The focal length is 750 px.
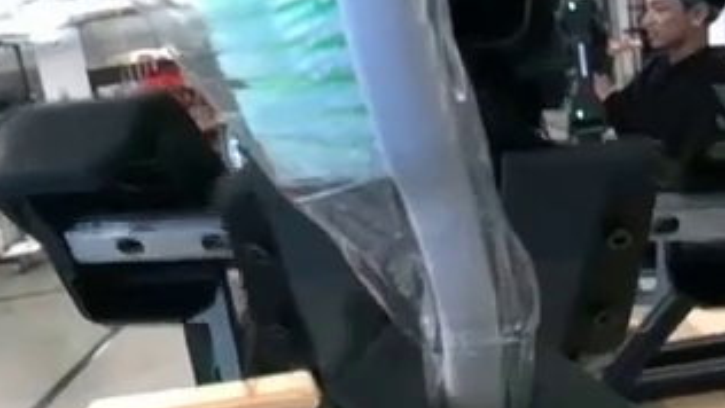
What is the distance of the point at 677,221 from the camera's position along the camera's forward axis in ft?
0.55

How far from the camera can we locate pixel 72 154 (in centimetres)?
16.4

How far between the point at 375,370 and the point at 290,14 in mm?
40

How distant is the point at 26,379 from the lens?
11.680 feet

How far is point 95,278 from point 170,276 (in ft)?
0.06

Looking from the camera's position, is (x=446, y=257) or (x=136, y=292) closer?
(x=446, y=257)

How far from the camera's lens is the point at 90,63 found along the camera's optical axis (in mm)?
5074

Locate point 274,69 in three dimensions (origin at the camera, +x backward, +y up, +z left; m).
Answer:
(-0.080, 0.014, 0.009)

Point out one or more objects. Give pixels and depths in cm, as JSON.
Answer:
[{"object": "green-bristled toothbrush", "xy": [338, 83], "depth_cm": 7.8}]

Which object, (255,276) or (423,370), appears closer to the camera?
(423,370)

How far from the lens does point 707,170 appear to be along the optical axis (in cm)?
16.3

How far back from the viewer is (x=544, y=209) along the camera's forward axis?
0.15 metres

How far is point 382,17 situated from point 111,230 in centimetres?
12.0

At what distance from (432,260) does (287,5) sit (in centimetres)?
3.1

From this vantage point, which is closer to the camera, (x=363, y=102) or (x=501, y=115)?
(x=363, y=102)

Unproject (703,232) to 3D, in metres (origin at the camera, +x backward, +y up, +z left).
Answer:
(-0.167, -0.007, -0.078)

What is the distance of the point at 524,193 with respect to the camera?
147mm

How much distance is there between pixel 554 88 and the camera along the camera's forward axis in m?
0.17
